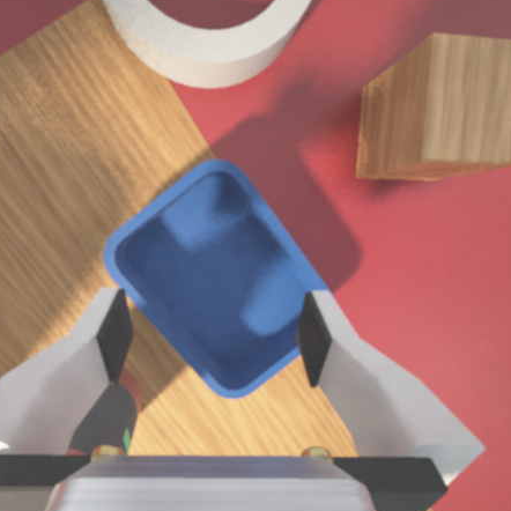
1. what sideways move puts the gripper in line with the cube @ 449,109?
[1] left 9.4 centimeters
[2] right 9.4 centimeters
[2] right 9.4 centimeters
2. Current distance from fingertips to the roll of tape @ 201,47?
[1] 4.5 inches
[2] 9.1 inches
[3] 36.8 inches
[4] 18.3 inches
[1] 4.5 inches
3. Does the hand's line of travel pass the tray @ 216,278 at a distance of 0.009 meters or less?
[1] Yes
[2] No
[2] No
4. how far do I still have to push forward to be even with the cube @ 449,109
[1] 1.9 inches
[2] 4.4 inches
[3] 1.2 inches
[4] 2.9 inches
[1] 1.9 inches
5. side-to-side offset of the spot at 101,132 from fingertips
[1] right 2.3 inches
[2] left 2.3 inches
[2] left 2.3 inches
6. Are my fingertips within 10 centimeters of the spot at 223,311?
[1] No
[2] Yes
[2] Yes
